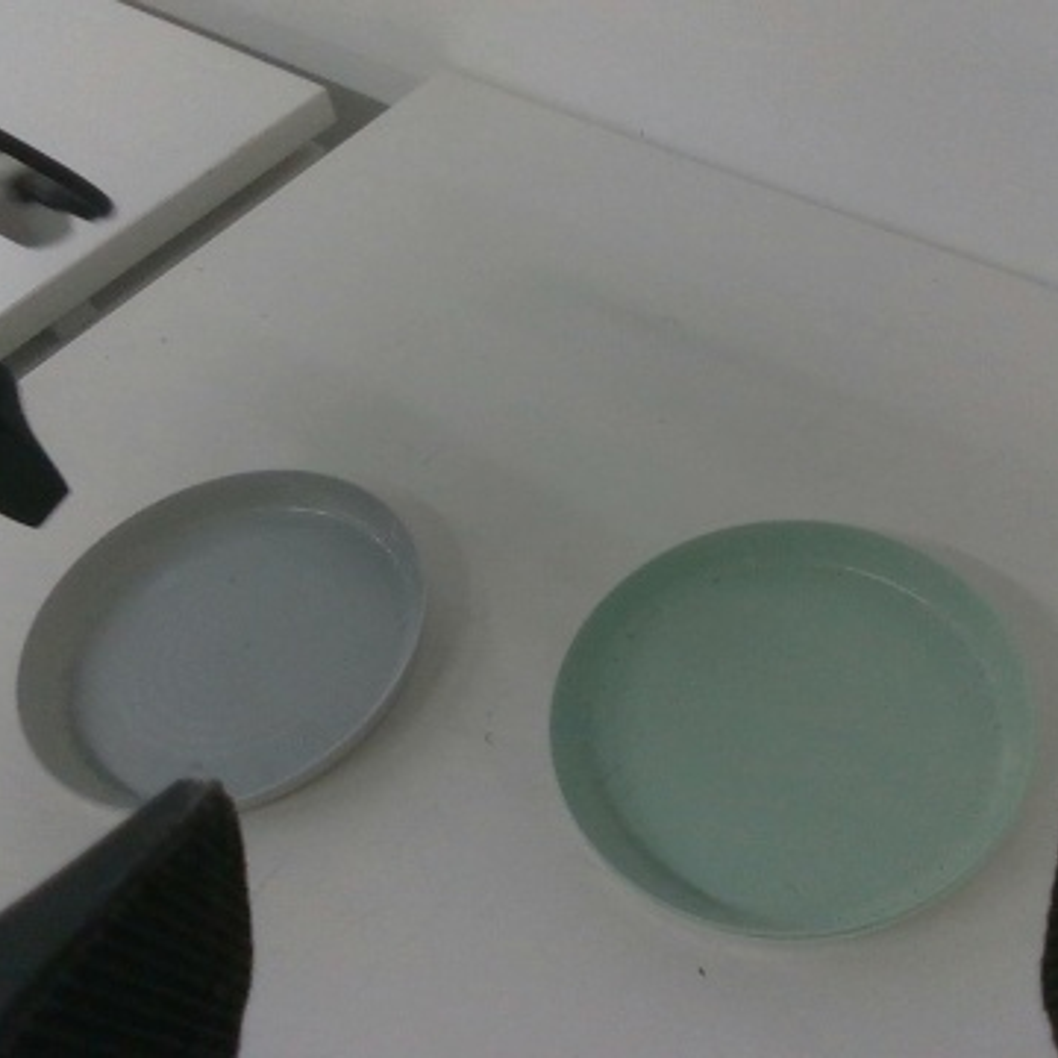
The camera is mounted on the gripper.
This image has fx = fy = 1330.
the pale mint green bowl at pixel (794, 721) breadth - 18.4 centimeters.
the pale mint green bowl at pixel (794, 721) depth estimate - 52.7 centimeters.
